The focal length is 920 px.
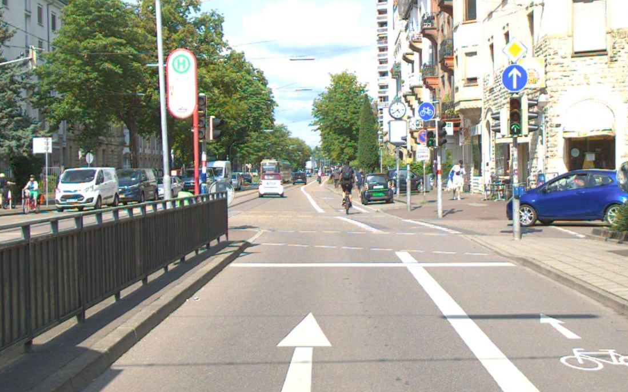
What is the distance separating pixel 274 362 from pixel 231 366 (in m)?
0.37

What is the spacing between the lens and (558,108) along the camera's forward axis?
107 feet

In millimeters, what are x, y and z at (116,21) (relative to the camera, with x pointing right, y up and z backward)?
(-12018, 10133, -56404)

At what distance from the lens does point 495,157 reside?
43.8 meters

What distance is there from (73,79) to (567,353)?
50.3m

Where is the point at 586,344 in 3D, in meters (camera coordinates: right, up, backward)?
(2.42, -1.26, -8.15)

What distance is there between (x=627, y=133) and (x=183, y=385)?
27797 millimetres

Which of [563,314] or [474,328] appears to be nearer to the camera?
[474,328]

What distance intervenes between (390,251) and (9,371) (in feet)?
38.3

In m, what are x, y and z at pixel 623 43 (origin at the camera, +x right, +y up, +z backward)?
(10.76, 5.05, -31.52)

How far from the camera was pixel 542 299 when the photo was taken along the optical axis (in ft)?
35.9

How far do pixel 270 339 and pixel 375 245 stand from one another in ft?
35.6

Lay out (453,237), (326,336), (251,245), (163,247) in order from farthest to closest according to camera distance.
(453,237) > (251,245) > (163,247) > (326,336)

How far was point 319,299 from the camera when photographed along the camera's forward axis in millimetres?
10919

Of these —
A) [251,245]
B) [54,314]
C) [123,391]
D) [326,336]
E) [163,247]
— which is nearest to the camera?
[123,391]

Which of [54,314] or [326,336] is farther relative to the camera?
[326,336]

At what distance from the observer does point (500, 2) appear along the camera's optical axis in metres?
42.0

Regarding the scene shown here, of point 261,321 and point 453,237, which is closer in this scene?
point 261,321

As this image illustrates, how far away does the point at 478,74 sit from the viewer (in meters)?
46.9

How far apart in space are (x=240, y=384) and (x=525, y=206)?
1926 cm

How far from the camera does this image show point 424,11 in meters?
74.2

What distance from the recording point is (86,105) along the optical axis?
59503 millimetres

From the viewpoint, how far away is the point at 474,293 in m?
11.5
